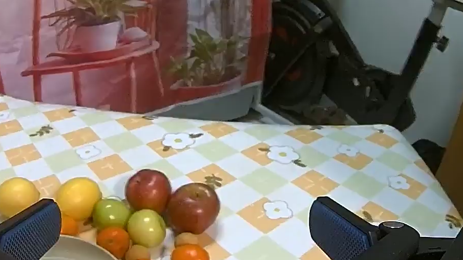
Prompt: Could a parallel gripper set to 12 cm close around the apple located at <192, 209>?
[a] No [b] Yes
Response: b

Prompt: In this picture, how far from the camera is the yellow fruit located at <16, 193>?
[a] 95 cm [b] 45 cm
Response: b

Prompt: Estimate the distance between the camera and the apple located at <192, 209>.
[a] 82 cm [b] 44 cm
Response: b

